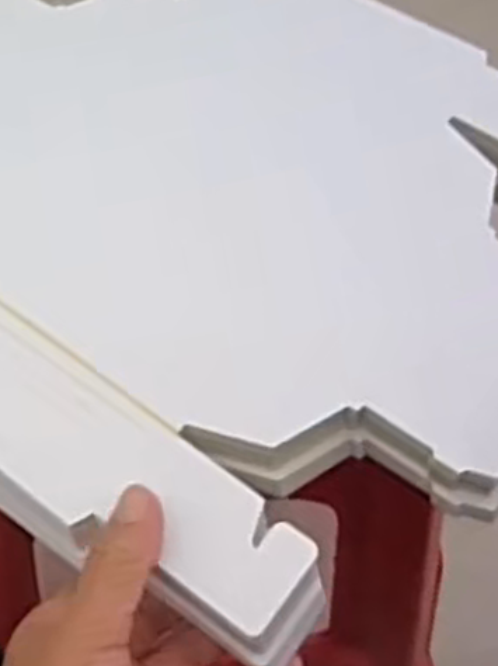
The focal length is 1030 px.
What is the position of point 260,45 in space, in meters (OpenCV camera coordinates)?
(0.006, -0.163, 0.578)

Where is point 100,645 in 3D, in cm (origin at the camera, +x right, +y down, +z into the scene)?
(-5.2, 10.7, 36.5)

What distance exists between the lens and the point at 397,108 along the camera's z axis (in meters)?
0.551

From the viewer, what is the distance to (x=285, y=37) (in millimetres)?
571

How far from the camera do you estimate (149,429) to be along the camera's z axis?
436 millimetres

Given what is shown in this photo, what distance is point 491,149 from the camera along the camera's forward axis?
1.750ft

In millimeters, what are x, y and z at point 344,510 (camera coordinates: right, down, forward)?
(52, 99, 603)

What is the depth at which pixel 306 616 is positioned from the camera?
43.1 cm

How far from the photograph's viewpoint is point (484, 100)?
54.1 cm

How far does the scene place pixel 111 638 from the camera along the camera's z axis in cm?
36.9

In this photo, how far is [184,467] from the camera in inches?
16.82

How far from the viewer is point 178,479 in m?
0.425
